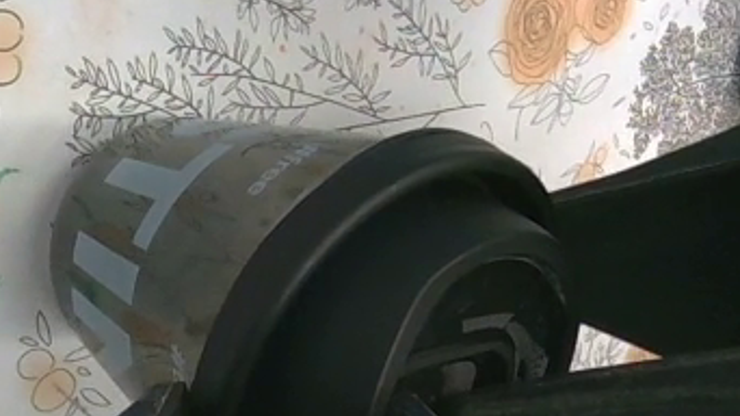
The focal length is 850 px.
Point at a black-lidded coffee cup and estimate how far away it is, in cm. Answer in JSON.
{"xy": [304, 276], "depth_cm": 13.1}
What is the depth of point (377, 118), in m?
0.268
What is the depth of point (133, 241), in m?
0.176
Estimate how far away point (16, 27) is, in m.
0.187
